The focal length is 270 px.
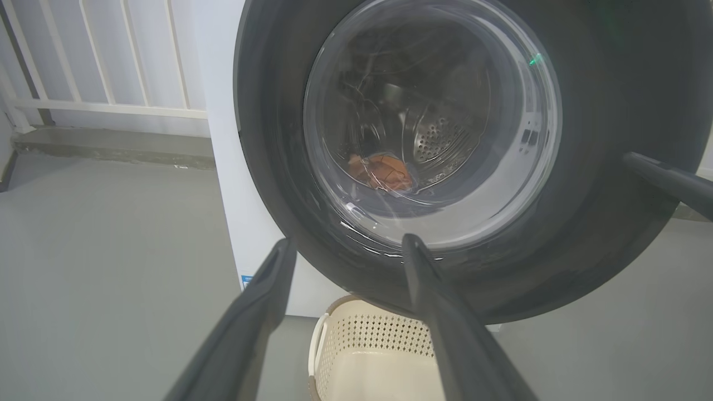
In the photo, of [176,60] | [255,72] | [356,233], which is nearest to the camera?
[255,72]

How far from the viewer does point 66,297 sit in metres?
0.622

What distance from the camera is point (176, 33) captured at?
1016mm

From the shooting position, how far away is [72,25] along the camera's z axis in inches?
39.36

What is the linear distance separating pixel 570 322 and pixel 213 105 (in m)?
0.943

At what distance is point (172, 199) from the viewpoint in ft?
3.356

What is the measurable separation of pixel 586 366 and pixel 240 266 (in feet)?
2.599

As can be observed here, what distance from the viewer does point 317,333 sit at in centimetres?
43.0

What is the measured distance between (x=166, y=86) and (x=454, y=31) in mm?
1272

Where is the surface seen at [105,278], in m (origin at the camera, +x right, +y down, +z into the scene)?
(-0.657, 0.169, 0.682)

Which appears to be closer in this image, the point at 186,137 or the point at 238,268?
the point at 238,268

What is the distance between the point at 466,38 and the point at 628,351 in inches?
32.17

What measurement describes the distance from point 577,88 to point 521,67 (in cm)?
7.5

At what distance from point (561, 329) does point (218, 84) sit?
90.9 cm

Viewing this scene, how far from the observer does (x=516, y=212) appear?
44.4 cm

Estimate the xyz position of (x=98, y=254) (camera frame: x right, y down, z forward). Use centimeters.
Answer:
(-74.4, 11.6, 75.1)

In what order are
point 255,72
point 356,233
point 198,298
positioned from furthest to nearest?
point 198,298, point 356,233, point 255,72

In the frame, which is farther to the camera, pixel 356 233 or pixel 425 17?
pixel 356 233

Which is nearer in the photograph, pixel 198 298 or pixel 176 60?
pixel 198 298

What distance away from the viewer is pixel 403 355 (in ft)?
1.889

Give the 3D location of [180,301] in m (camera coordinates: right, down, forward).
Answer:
(-0.432, 0.212, 0.650)

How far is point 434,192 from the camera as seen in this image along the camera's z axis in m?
0.490

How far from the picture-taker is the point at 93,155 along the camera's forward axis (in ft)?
3.914
